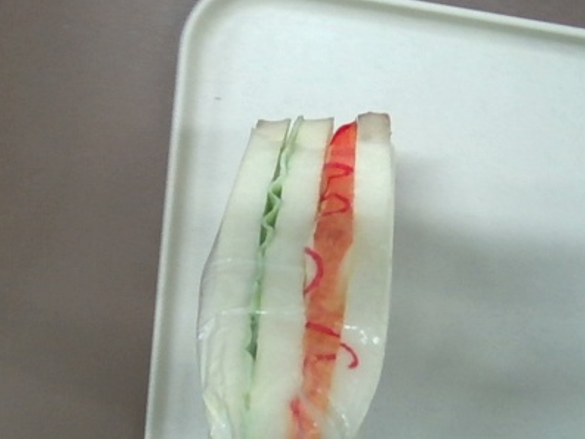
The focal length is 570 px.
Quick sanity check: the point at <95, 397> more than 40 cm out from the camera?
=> no
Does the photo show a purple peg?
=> no
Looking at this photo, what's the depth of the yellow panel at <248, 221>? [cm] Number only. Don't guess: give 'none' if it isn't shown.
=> none
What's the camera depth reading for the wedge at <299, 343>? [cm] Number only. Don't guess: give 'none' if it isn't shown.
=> 13.6
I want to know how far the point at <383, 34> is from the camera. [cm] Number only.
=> 25.7
